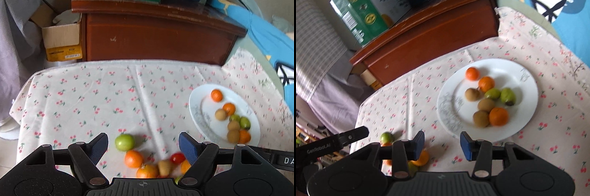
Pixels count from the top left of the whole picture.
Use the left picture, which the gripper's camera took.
The dark wooden cabinet at pixel (156, 36) vs the small red fruit at pixel (177, 158), which is nearer the lens?
The small red fruit

The cherry-print tablecloth at pixel (110, 100) vs the green tomato at pixel (124, 142), which is nearer the lens?
The green tomato

Measure the width of the green tomato at pixel (124, 142) from the image.
~1.2 inches

Can you estimate how far the dark wooden cabinet at pixel (156, 36) is from the cherry-print tablecloth at pixel (110, 100)?
~7.5 inches

